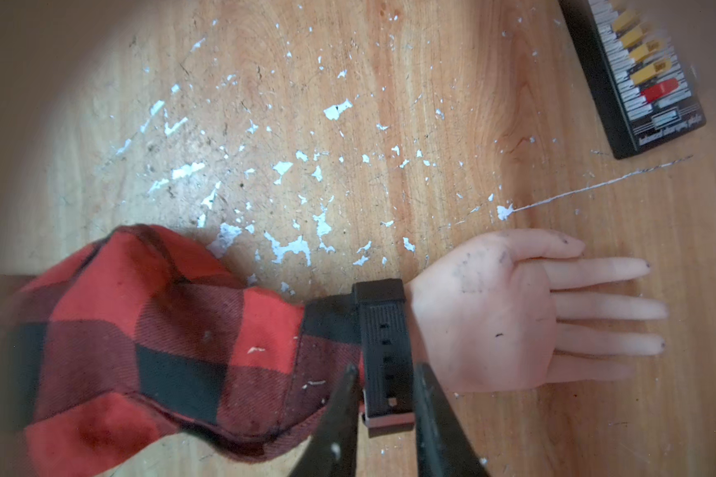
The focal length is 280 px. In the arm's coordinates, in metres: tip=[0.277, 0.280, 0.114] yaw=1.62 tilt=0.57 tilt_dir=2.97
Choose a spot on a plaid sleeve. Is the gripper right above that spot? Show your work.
Plaid sleeve: pixel (150, 350)
Where the gripper would land: (380, 351)
Offset right in the image ≈ -0.097 m
Offset up in the image ≈ 0.002 m
Image right, in the arm's axes = (cos(yaw), sin(yaw)) = (cos(1.62), sin(1.62)) = (-0.049, 0.999)
Image up, in the arm's axes = (-sin(yaw), cos(yaw)) = (-0.999, -0.049)
Move = offset right × image right + offset up × image up = -0.097 × (-0.049, 0.999) + 0.002 × (-0.999, -0.049) = (0.003, -0.097) m
Goal = tip + move = (0.277, 0.280) + (0.003, -0.097) = (0.280, 0.183) m
Length of the move = √(0.003² + (-0.097)²) = 0.097 m
Lined up (within 0.02 m)? 0.097 ≥ 0.02, so no
